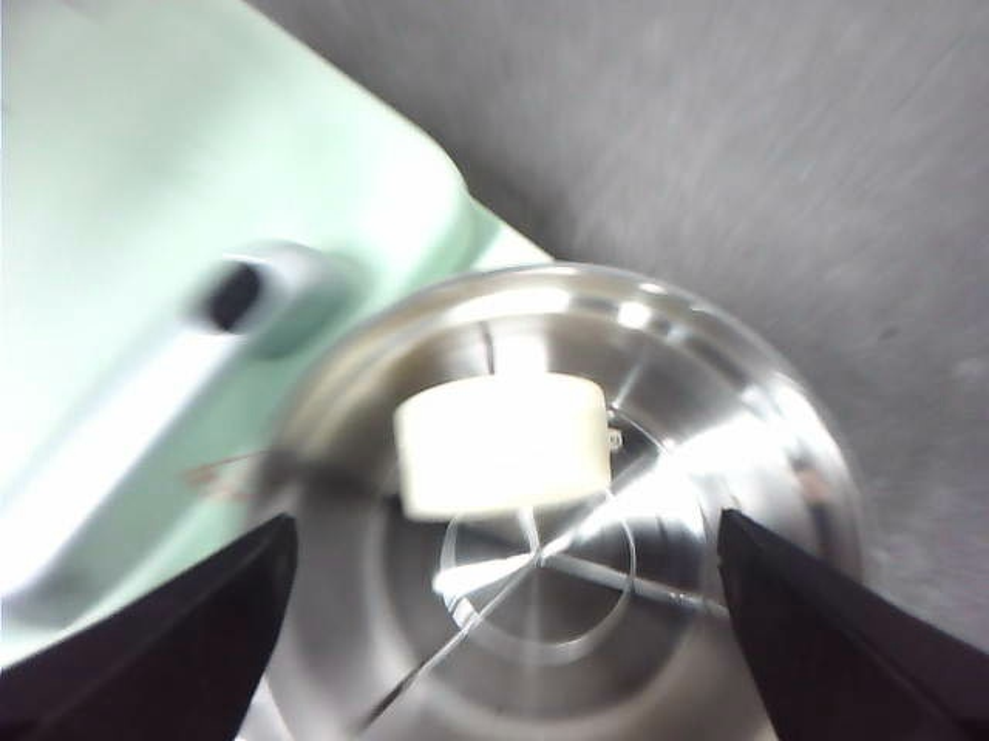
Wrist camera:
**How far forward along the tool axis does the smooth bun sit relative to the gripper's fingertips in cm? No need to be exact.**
6

